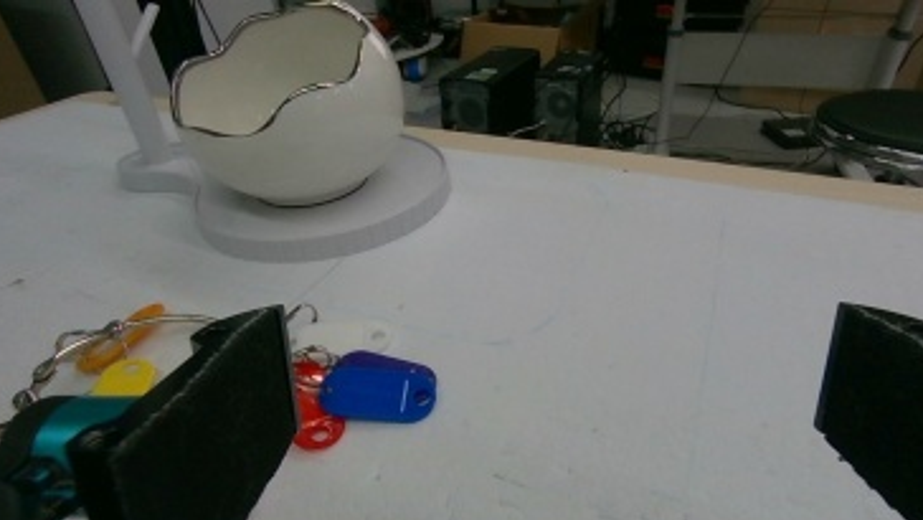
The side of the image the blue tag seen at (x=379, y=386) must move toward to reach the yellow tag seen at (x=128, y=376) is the left.
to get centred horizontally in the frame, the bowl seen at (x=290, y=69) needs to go right.
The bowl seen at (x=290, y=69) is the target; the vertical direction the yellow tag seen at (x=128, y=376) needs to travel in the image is up.
